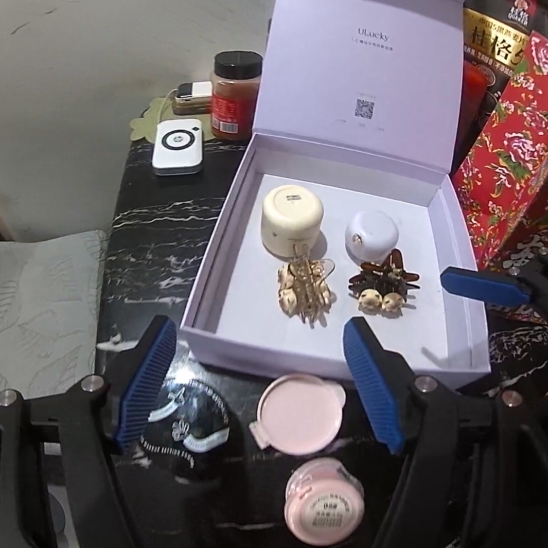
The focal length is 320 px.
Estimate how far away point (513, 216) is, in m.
0.192
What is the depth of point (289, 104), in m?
0.308
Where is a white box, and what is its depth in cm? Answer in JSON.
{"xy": [366, 22], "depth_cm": 27.3}
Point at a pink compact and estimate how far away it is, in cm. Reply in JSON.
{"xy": [300, 408], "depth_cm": 19.3}
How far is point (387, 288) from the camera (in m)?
0.247
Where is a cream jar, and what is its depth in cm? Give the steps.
Pixel: (292, 210)
Opposite edges: (261, 218), (320, 224)
Apparent size = √((320 − 261)² + (224 − 218)²) = 59 px
Real size ≈ 4.9 cm
Distance = focal length × real size / apparent size = 320 × 4.9 / 59 = 26.6 cm
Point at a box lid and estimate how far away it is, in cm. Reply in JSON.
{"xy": [363, 69], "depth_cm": 28.7}
